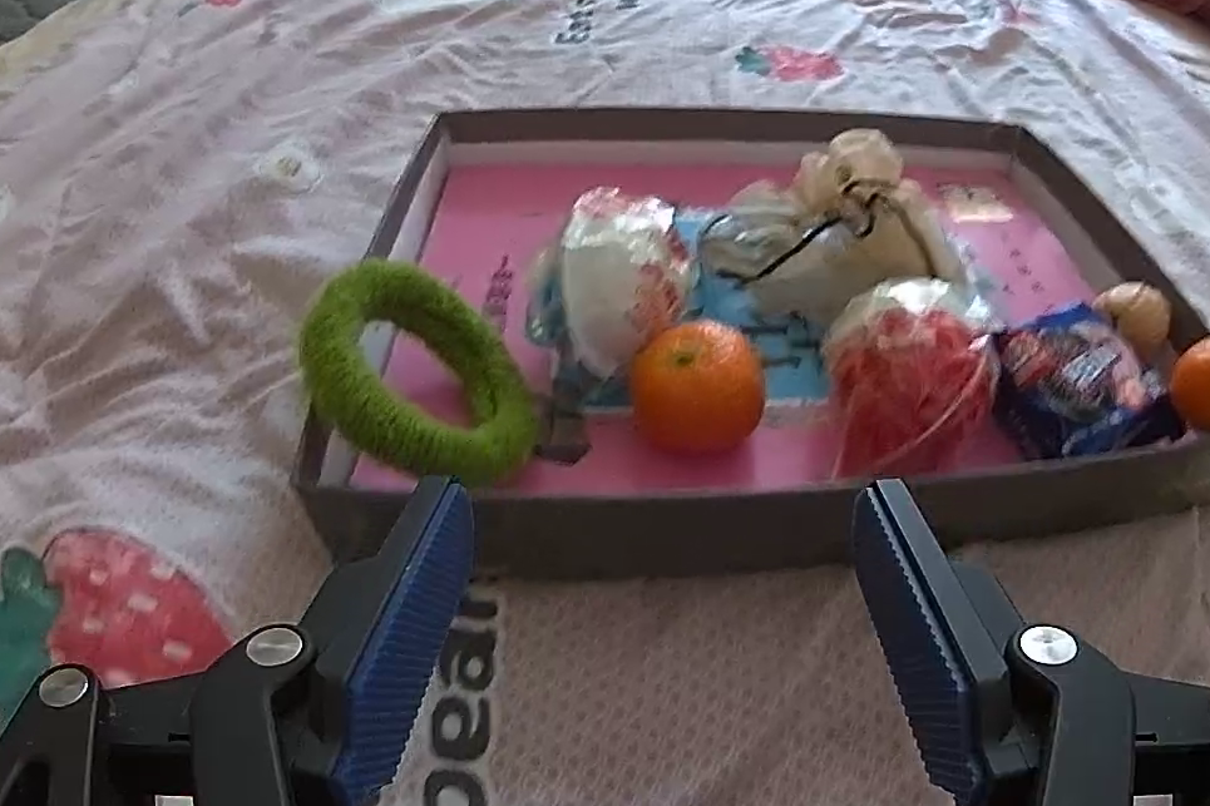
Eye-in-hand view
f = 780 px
### Say someone nudges the beige drawstring pouch at (847, 236) straight toward the middle of the picture. Would it slide left or right?
left

### Which side should I shove the beige drawstring pouch at (847, 236) from, left or right, so it slides out of the frame across the closer side edge?
left

### Slicing the image top to bottom at a point between the white wrapped packet at (621, 280) and the blue snack packet at (1078, 392), would the white wrapped packet at (621, 280) be in the left or right half?
left

### Would shoving the blue snack packet at (1078, 392) rightward bring it closer to the middle of the picture?
no

### Placing a thin print of this photo face up on a lightbox and looking down, which side would the red-and-white wrapped packet at (909, 367) appear on: right or left?
right

